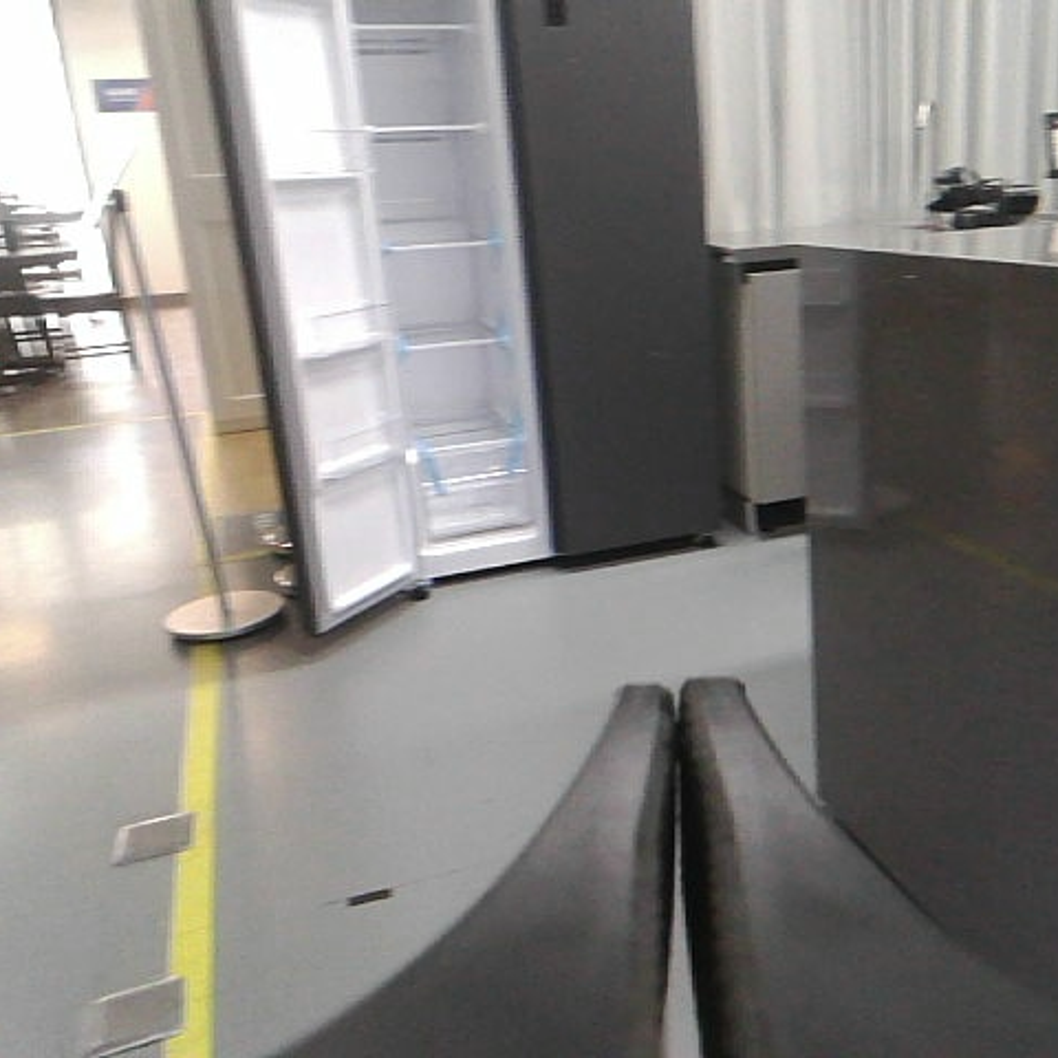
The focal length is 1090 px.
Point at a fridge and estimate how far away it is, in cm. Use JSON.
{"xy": [466, 177], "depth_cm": 301.6}
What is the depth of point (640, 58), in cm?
262.6
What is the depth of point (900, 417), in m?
1.354
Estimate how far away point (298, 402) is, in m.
2.322
